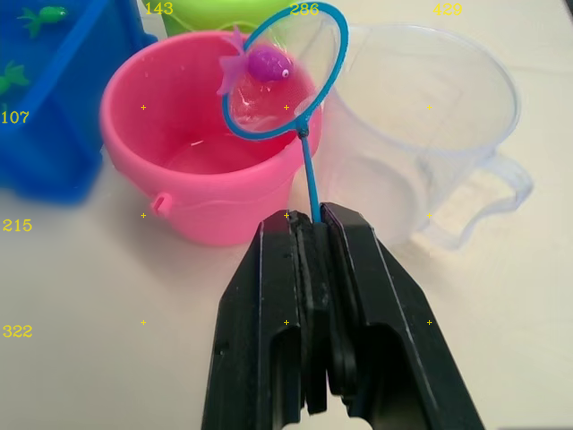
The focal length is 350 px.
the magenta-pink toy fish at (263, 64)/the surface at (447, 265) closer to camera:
the magenta-pink toy fish at (263, 64)
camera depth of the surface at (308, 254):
6.9 centimetres
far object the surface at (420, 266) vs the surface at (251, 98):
the surface at (420, 266)
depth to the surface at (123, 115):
19.9 centimetres
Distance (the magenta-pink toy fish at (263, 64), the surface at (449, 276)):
18.4 centimetres
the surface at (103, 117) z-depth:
18.2 centimetres
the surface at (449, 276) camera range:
24.2 centimetres
